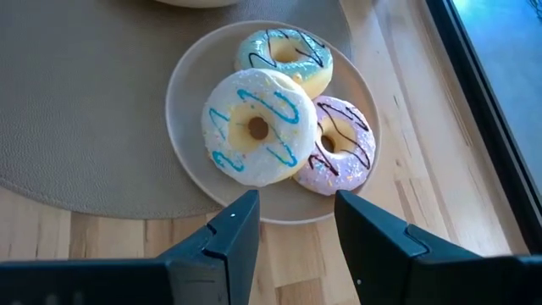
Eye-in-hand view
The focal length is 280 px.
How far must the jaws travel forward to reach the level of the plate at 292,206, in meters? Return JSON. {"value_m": 0.090}
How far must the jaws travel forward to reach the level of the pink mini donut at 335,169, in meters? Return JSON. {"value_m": 0.098}
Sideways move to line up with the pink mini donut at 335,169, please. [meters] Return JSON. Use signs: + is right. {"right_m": 0.036}
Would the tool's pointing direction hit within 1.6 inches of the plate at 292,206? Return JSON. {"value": false}
